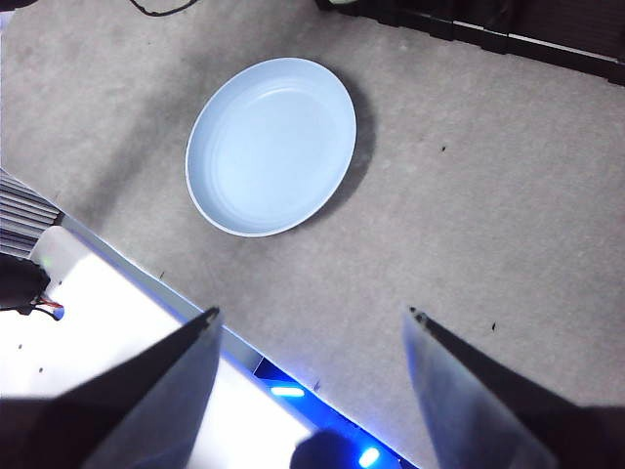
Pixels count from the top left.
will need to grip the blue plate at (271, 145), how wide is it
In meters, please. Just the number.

0.198

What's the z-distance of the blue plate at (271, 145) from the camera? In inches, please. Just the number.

19.1

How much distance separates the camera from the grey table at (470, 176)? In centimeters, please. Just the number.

39.8

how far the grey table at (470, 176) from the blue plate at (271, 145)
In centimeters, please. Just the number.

21.2

